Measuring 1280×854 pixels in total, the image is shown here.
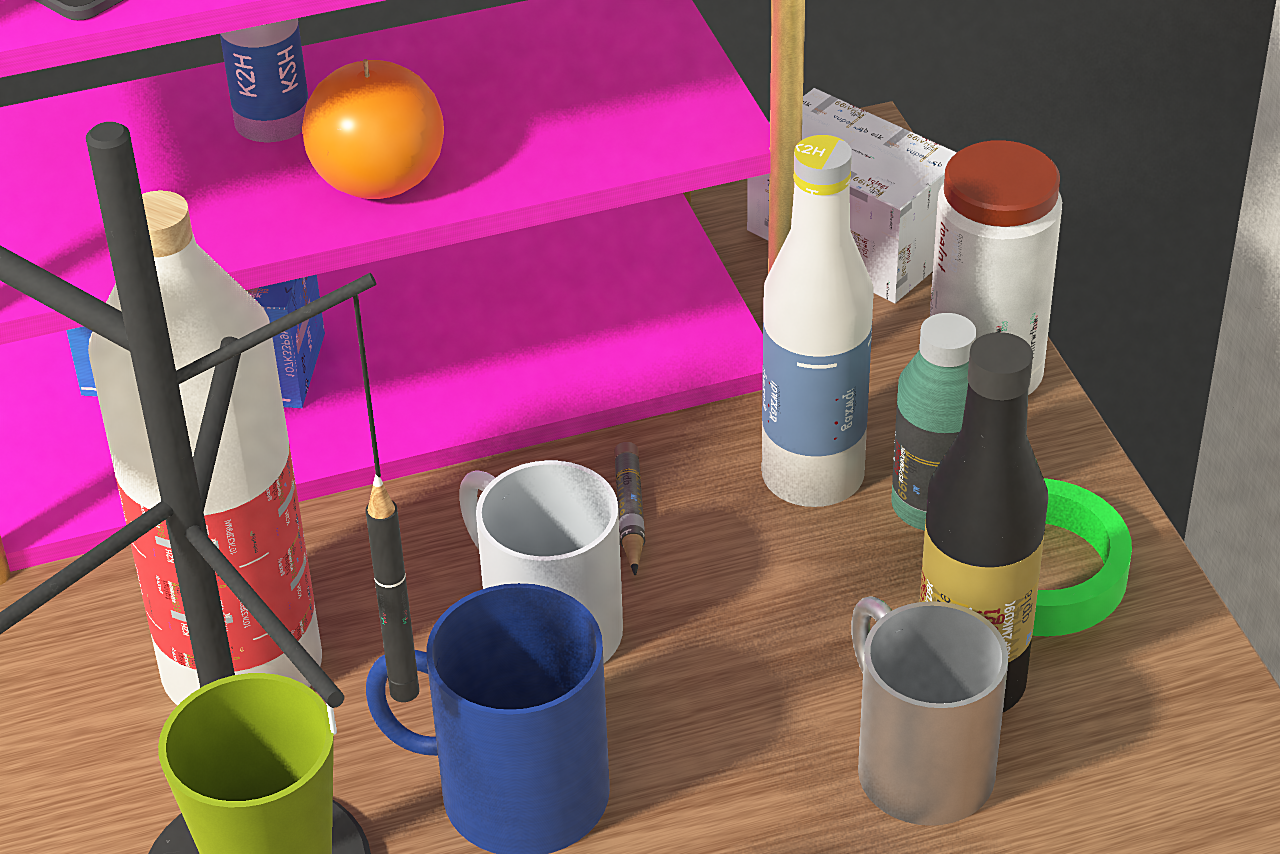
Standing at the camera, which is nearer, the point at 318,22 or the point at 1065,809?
the point at 1065,809

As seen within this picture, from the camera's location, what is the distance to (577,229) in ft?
5.439

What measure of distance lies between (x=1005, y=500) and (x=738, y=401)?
0.316 meters

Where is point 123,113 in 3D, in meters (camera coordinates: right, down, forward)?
(-0.296, -0.180, 1.485)

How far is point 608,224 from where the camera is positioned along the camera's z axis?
1.661m

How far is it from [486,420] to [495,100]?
0.618ft

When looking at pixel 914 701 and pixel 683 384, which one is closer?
pixel 914 701

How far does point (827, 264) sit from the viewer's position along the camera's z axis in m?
1.381

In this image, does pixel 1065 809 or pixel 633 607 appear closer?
pixel 1065 809

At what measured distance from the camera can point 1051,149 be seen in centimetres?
273.9

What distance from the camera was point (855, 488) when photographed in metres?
1.494

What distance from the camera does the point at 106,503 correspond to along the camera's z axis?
148.3cm

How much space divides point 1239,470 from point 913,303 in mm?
560

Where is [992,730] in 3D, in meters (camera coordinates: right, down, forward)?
(0.175, 0.151, 1.288)

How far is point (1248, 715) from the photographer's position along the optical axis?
1.366 meters

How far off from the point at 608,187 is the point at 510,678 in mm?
279

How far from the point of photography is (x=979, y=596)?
4.281 ft
